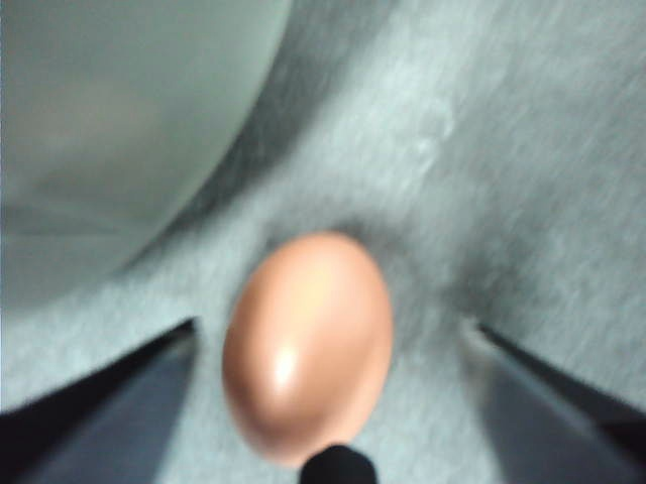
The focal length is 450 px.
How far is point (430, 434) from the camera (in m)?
0.135
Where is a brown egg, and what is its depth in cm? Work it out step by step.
Position in the image: (306, 360)
Edges: (271, 460), (346, 236)
Size in pixels = √((346 - 271)² + (460 - 236)²) = 236 px
Real size ≈ 5.7 cm
Distance = focal length × real size / size in pixels = 450 × 5.7 / 236 = 10.9 cm
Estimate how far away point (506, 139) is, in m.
0.136
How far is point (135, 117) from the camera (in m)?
0.086
